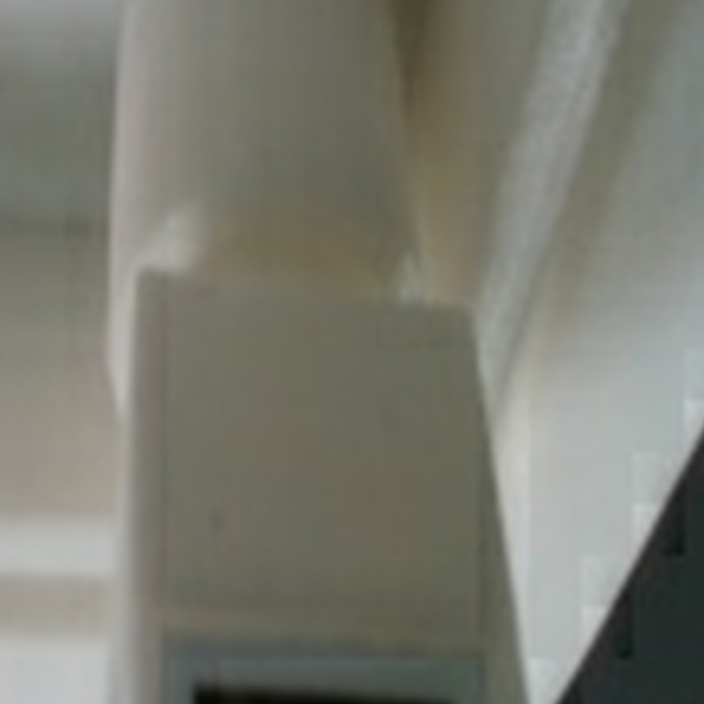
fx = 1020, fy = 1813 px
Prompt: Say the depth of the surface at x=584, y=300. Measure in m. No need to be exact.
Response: 0.11 metres or so.

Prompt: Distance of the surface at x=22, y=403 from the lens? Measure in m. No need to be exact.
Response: Maybe 0.12 metres.

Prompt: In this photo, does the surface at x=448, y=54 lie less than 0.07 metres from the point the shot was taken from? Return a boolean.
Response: false

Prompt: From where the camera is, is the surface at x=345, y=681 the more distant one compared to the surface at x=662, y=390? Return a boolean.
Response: false

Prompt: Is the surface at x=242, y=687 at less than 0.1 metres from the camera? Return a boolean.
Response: true

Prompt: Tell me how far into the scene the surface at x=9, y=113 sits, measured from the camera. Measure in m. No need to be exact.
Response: 0.12 metres from the camera.

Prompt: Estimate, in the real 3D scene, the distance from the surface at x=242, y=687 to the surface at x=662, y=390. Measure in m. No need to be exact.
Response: Best guess: 0.07 metres.

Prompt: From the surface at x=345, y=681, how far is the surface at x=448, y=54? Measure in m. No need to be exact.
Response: They're about 0.06 metres apart.

